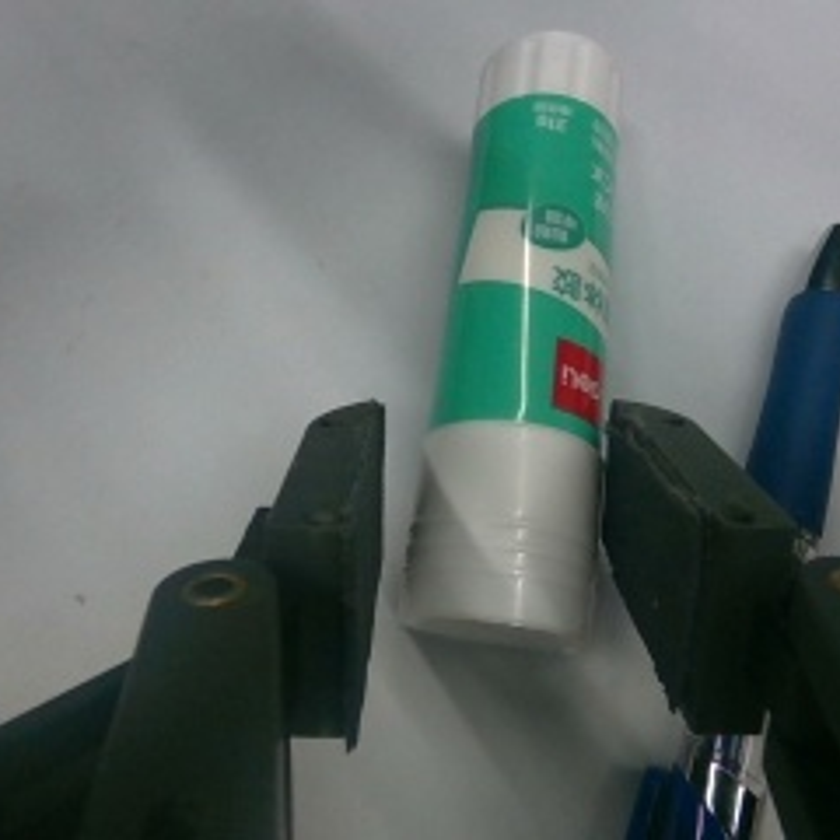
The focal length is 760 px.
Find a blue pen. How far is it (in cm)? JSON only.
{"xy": [796, 397], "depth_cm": 11.1}
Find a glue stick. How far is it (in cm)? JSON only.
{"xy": [526, 330], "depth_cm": 10.3}
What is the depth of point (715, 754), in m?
0.095
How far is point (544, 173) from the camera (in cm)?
11.3
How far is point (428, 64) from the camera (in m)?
0.156
